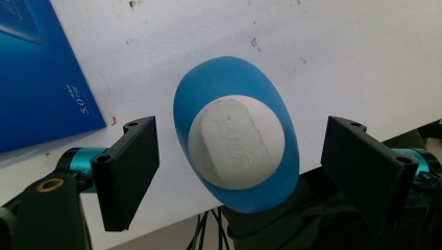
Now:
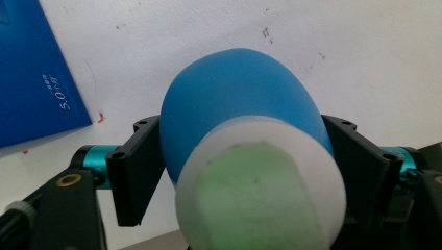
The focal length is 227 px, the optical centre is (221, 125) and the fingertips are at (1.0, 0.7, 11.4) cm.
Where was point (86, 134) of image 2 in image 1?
[100, 136]
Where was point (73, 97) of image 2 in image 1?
[90, 103]
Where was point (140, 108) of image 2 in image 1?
[148, 112]
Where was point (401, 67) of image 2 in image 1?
[371, 67]
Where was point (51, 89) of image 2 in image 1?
[73, 96]
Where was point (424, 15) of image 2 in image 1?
[387, 23]
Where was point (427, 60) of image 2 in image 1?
[393, 61]
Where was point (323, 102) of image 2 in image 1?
[307, 100]
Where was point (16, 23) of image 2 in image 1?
[44, 43]
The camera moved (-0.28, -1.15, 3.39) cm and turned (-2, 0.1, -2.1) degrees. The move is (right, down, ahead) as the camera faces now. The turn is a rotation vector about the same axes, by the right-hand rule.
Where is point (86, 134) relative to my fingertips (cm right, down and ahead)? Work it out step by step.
Same point in image 1: (100, 136)
Lens distortion: small, but the shift is too small to rely on once the turn is undone
Depth ≈ 24.1 cm
Right of the camera ≈ -14.5 cm
Down from the camera ≈ 1.0 cm
From the fingertips = (right, down, depth) − fingertips = (-14.5, 1.0, 24.1) − (1.0, 0.7, 11.4) = (-15.5, 0.3, 12.7) cm
Between the fingers? no
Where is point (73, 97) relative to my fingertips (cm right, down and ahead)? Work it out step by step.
Same point in image 1: (90, 103)
Lens distortion: small
Without the rotation = (90, 103) rotated by (2, -0.1, 2.1) degrees = (90, 90)
Shift in x = 90 − 73 = 17 px
Pixels from centre = 90 − 221 = -131 px
Depth = (focal length × move right − pixels from centre × move ahead) / shift = (227 × (-0.28) − (-131) × 3.39) / 17 = (-63.56 − (-444.09)) / 17 = 380.53 / 17 = 22.4 cm
Right of the camera = (x − centre x) × depth / focal length = (73 − 221) × 22.4 / 227 = -14.6 cm
Down from the camera = (y − centre y) × depth / focal length = (97 − 125) × 22.4 / 227 = -2.8 cm
From the fingertips = (right, down, depth) − fingertips = (-14.6, -2.8, 22.4) − (1.0, 0.7, 11.4) = (-15.6, -3.5, 11.0) cm
Between the fingers? no
